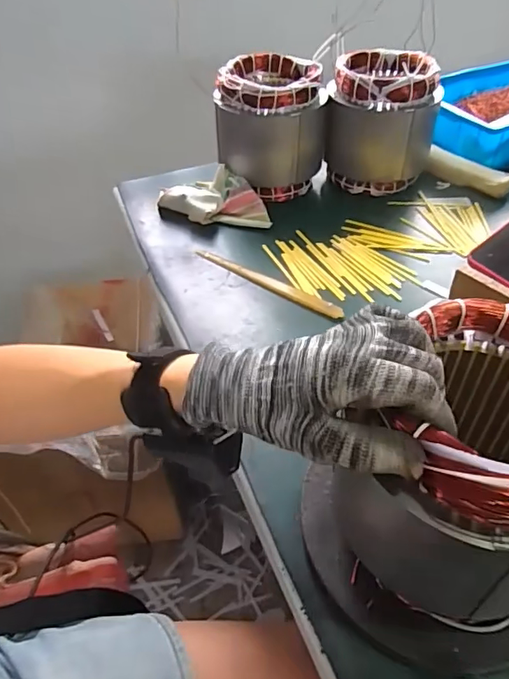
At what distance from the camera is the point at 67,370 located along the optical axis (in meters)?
0.330

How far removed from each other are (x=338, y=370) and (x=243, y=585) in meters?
0.946

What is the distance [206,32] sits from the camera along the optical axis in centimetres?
110.3

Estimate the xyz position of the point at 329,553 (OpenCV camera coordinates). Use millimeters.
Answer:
(54, 154, 365)

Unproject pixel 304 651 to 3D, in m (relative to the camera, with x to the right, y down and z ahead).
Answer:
(0.051, 0.319, 0.522)

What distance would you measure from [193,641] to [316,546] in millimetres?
245

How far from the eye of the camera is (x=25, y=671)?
0.447 m

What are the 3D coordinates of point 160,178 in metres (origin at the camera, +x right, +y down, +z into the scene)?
(-0.147, -0.255, 0.764)

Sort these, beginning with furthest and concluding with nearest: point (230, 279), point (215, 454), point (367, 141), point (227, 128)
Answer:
point (367, 141) → point (227, 128) → point (230, 279) → point (215, 454)

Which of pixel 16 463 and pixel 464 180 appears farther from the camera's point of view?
pixel 16 463

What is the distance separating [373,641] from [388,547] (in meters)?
0.058

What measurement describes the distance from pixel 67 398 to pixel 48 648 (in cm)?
29.3

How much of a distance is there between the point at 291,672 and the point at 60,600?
9.79 inches

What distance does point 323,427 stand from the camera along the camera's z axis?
10.11 inches

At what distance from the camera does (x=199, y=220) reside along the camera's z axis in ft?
2.173

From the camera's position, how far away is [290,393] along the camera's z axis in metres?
0.259

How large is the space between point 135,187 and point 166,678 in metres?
0.622

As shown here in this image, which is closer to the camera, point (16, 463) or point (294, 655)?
point (294, 655)

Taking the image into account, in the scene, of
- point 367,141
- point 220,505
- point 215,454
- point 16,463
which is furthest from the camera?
point 220,505

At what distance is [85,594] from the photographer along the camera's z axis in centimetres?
54.8

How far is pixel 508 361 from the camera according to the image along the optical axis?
319 millimetres

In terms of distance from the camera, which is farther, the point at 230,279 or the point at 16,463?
the point at 16,463

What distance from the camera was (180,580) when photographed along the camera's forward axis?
3.472 feet
